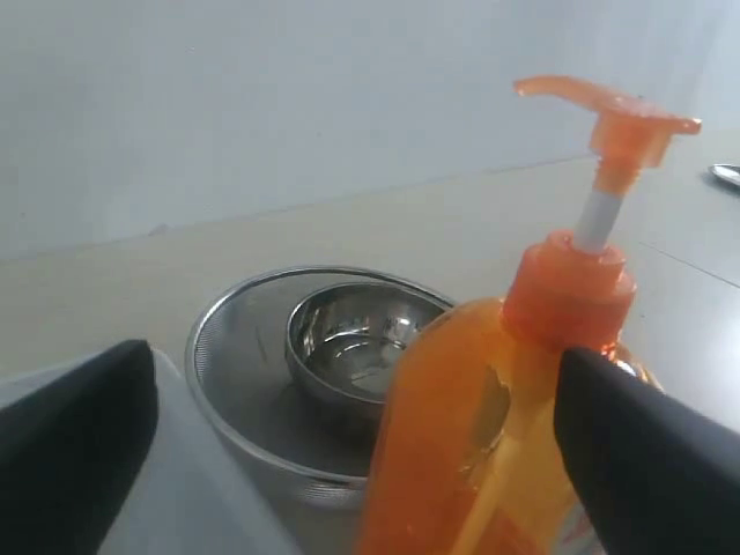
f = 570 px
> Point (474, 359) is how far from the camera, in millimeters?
190 millimeters
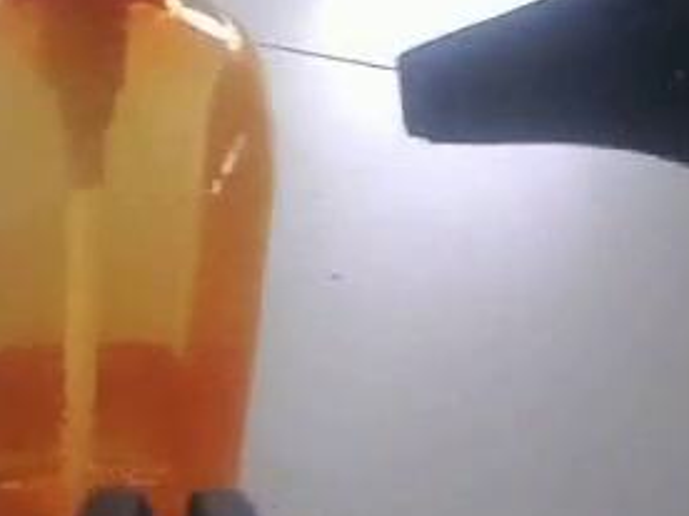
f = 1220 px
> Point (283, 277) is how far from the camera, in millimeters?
527 millimeters
